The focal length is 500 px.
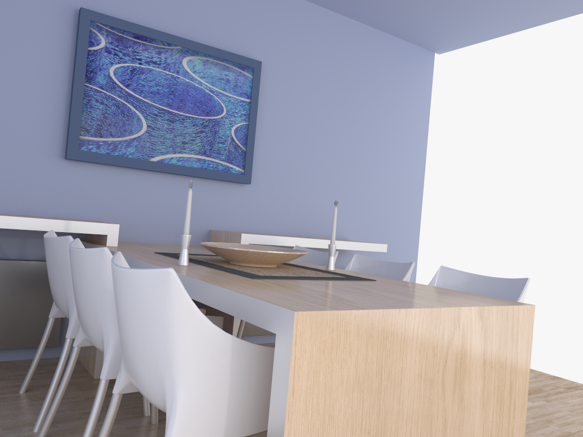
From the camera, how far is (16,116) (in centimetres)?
288

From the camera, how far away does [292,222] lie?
13.1ft

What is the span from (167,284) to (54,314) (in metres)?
1.59

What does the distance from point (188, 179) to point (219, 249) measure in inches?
57.8

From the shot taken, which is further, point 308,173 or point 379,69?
point 379,69

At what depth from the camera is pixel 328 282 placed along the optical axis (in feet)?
6.11

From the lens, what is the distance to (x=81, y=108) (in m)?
3.00

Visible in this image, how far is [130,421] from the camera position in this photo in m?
2.21

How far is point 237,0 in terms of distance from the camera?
11.9 feet

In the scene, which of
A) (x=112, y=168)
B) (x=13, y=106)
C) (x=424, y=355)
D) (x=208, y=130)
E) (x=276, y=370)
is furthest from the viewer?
(x=208, y=130)

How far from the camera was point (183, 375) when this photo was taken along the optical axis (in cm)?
118

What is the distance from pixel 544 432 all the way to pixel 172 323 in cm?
221

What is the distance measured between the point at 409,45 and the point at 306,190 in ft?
5.81

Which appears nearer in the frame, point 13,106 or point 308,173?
point 13,106

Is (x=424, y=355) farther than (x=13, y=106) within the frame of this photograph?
No

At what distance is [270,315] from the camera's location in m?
1.24

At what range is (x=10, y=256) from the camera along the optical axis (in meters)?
2.89

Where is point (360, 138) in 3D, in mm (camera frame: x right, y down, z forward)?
(591, -689, 4347)

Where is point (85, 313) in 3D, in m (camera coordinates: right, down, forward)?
(-0.71, 0.33, 1.73)

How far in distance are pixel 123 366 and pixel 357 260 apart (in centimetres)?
160

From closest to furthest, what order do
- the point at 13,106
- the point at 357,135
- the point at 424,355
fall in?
the point at 424,355 → the point at 13,106 → the point at 357,135

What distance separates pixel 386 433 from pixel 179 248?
2.03m

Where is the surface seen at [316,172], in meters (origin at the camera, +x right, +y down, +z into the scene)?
(0.20, -0.37, 4.10)
